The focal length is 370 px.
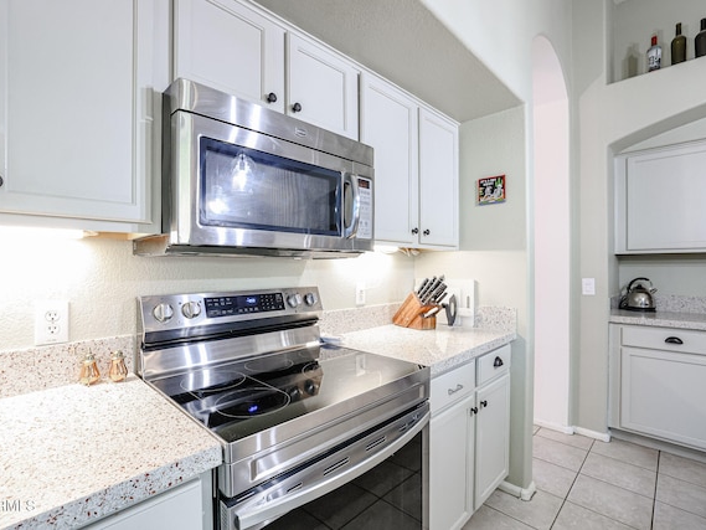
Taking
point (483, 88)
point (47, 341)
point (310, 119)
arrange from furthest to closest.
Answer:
point (483, 88)
point (310, 119)
point (47, 341)

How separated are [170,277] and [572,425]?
118 inches

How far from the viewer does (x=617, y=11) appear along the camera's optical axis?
3134 millimetres

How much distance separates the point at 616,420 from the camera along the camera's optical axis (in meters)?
2.69

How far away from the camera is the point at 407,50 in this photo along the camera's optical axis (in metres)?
1.51

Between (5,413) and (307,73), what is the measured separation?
136 centimetres

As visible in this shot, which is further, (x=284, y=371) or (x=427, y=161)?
(x=427, y=161)

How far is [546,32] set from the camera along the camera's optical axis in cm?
232

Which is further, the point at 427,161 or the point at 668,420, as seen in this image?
the point at 668,420

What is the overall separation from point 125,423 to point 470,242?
6.31ft

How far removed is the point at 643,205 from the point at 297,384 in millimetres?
2942

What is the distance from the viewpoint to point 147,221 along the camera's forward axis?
99 centimetres

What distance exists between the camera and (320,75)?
1.43 m

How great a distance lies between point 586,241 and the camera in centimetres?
279

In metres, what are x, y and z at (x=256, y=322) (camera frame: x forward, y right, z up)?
(1.46, -0.38, -0.23)

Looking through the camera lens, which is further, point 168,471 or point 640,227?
point 640,227

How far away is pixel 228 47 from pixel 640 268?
3.39 meters

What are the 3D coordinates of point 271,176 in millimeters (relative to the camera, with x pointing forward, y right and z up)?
(1190, -265, 284)

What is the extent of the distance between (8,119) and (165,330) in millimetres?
698

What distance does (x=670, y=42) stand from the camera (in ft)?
9.45

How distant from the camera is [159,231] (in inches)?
40.0

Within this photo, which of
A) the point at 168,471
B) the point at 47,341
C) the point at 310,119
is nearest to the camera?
the point at 168,471

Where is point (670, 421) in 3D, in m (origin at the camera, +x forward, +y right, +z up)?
(2.47, 2.07, -1.02)
